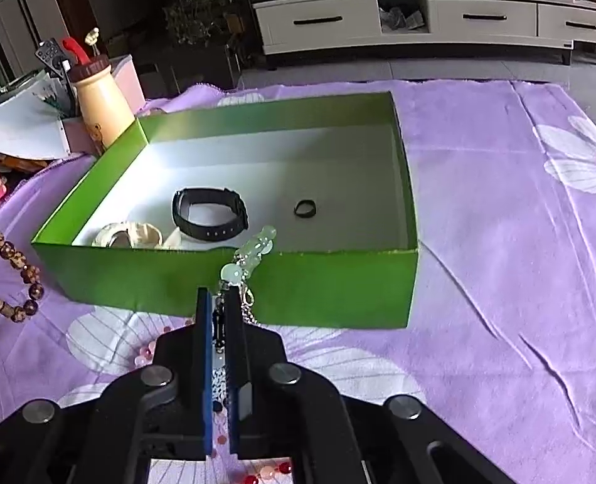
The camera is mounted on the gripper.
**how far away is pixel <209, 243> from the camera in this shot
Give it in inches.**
12.9 inches.

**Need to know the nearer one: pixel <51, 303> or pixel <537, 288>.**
Pixel <537, 288>.

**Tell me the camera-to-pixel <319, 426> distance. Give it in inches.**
2.6 inches.

